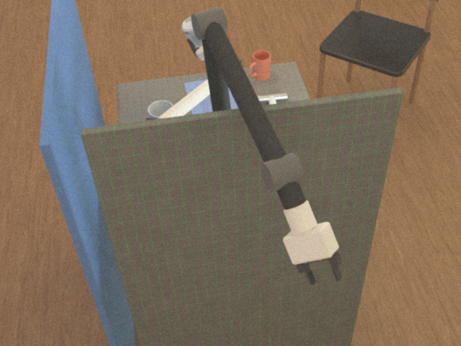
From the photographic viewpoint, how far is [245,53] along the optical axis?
382.7 cm

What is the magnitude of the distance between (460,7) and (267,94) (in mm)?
2473

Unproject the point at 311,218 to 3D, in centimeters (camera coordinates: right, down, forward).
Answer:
(15.9, 8.8, 122.0)

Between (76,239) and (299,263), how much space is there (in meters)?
0.603

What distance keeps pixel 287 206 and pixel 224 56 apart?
1.203ft

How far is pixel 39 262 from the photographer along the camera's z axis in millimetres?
2775

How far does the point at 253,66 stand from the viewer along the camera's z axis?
2.305 m

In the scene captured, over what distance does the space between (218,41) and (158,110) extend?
808mm

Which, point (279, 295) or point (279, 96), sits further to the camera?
point (279, 96)

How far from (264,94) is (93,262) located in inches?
36.23

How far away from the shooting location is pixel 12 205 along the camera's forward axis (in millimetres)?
3022

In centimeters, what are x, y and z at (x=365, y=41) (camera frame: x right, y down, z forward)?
(66.8, -65.1, 307.6)

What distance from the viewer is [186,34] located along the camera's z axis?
2.140 meters

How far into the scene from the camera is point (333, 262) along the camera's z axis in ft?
4.002

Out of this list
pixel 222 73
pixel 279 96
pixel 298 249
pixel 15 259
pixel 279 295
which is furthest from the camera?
pixel 15 259

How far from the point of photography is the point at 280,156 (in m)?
1.218

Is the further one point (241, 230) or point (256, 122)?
point (241, 230)

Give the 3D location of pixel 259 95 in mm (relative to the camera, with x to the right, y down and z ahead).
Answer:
(104, -277, 2219)

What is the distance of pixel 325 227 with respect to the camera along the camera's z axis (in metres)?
1.214

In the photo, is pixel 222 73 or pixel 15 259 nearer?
pixel 222 73

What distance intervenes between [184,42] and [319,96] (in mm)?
1101

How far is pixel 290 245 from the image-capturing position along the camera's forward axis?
4.075 feet

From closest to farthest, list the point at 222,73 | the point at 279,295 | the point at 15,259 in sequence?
the point at 222,73
the point at 279,295
the point at 15,259
